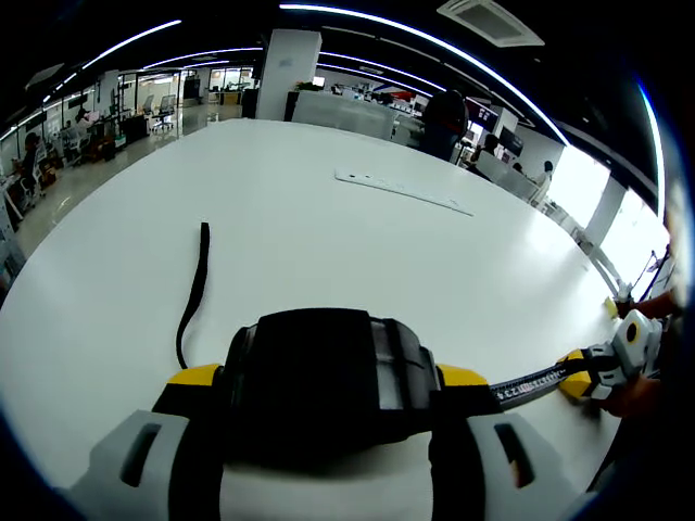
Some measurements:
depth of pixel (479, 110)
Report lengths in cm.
238.1 centimeters.
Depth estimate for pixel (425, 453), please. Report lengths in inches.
4.0 inches.
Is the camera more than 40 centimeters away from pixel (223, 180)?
No.
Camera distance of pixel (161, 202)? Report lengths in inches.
8.9 inches.
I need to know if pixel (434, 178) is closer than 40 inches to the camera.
Yes.
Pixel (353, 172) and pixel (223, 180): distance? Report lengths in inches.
9.6 inches.
